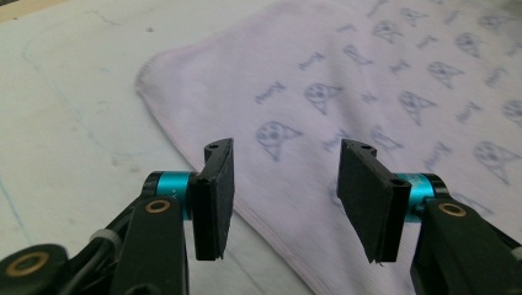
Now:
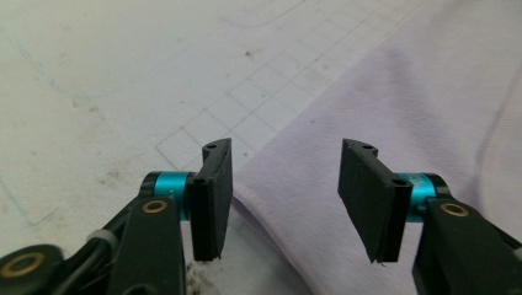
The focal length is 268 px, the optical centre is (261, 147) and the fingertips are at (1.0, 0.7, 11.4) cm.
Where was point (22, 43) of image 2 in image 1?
[60, 85]
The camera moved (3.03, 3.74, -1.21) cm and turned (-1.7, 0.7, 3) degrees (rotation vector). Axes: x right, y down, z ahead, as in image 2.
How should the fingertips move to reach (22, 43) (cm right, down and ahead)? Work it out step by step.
Match in image 1: (60, 85)
Lens distortion: small
With the camera's turn undone = (60, 85) rotated by (1.7, -0.7, -3) degrees = (50, 87)
Shift in y = 87 - 43 = 44 px
Pixels from centre = 87 - 147 = -60 px
Depth = (focal length * move down - pixels from centre * move ahead) / shift = (268 * 3.74 - (-60) * (-1.21)) / 44 = (1002.32 - 72.6) / 44 = 929.72 / 44 = 21.1 cm
Right of the camera = (x - centre x) * depth / focal length = (22 - 261) * 21.1 / 268 = -18.8 cm
Down from the camera = (y - centre y) * depth / focal length = (43 - 147) * 21.1 / 268 = -8.2 cm
Offset = (right, down, depth) - fingertips = (-18.8, -8.2, 21.1) - (1.0, 0.7, 11.4) = (-19.8, -8.9, 9.7) cm
Would the fingertips close on that exact spot? no
